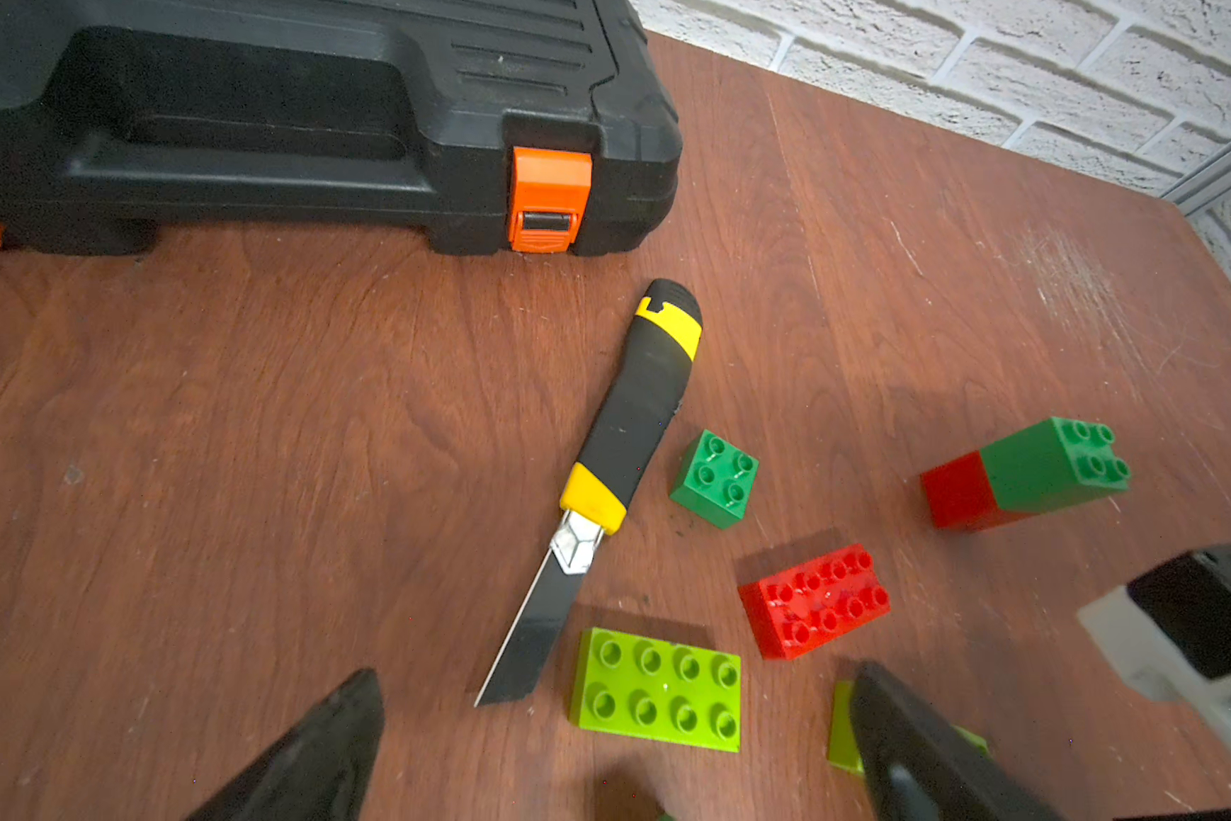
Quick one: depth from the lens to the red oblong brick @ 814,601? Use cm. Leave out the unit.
22
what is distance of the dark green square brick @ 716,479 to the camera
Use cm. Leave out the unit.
22
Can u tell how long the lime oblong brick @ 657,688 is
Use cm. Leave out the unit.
7
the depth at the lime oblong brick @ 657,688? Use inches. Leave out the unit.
7
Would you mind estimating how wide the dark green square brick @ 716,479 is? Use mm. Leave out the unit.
35
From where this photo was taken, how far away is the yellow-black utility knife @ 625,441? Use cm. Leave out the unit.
22
